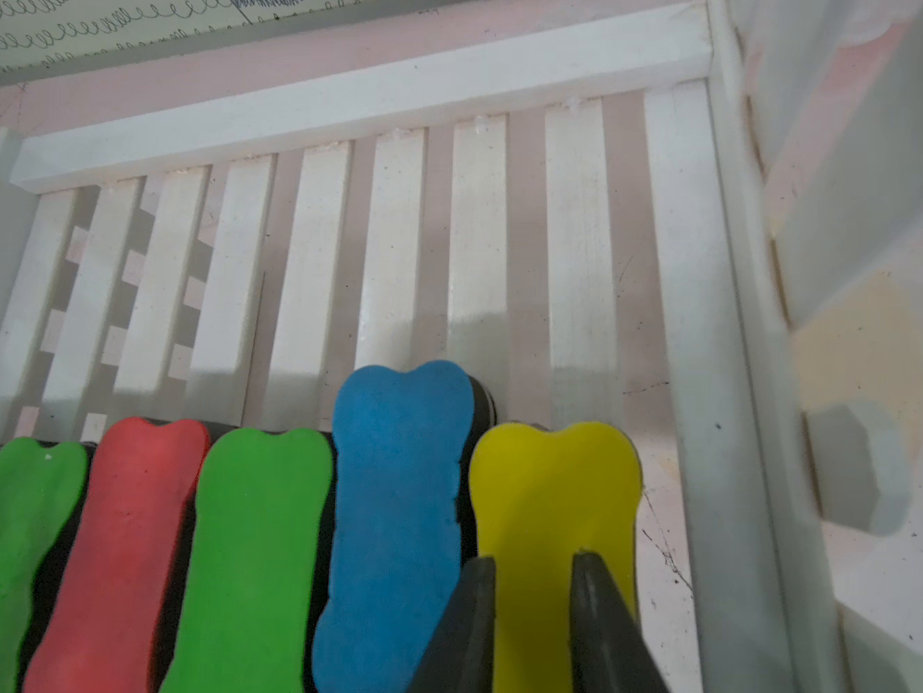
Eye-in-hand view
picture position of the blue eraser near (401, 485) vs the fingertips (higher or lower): higher
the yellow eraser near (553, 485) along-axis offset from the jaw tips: 1.3 cm
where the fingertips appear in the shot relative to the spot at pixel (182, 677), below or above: above
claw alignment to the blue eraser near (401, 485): 3.1 cm to the left, then 0.5 cm up
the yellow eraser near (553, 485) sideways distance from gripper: 0.5 cm to the right
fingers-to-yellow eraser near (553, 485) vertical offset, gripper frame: 1.1 cm up
